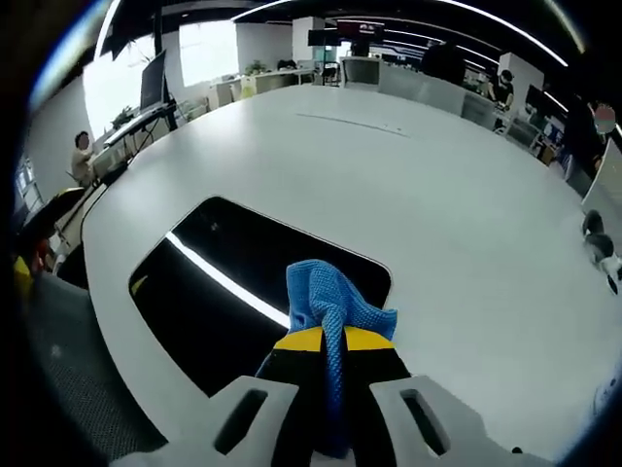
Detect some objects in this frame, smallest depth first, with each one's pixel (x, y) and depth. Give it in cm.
- black glossy tablet: [213, 292], 14.4 cm
- green potted plant: [257, 67], 305.7 cm

